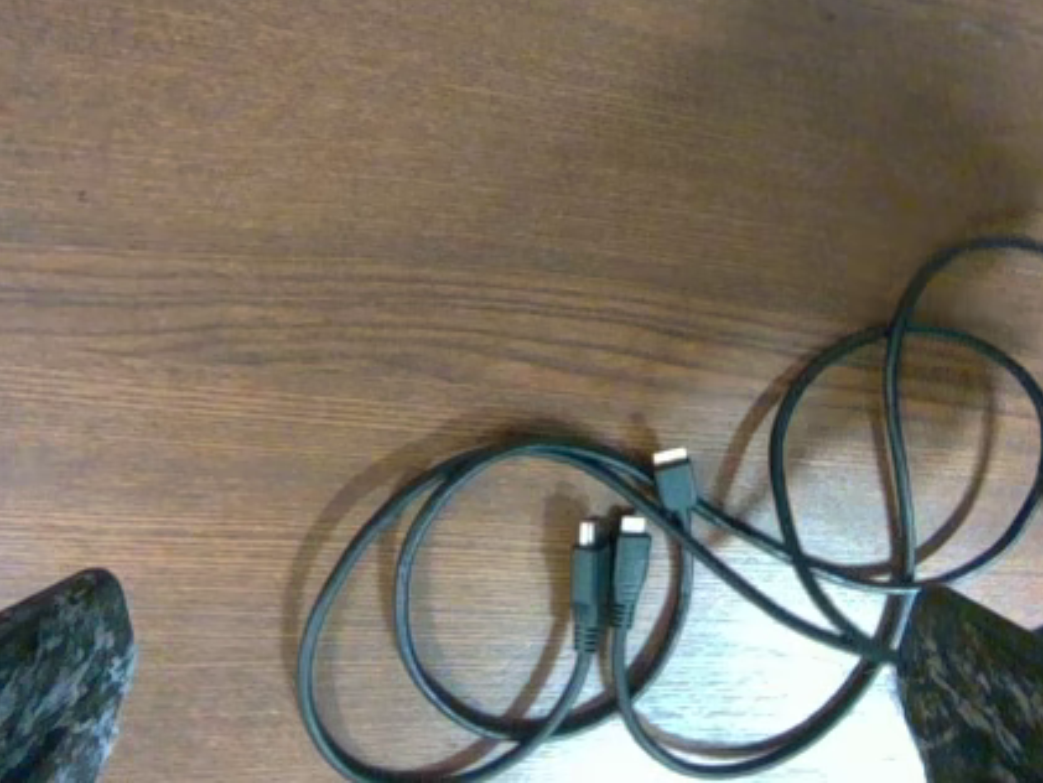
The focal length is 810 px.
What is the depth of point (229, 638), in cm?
28.9
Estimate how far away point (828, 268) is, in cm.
33.9
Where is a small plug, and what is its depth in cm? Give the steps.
Location: (632, 556)
Opposite edges: (618, 624), (639, 517)
Apparent size = √((639 - 618)² + (624 - 517)²) = 109 px
Physical size ≈ 4.2 cm
Depth = focal length × physical size / apparent size = 810 × 4.2 / 109 = 31.2 cm
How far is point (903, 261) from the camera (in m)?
0.347
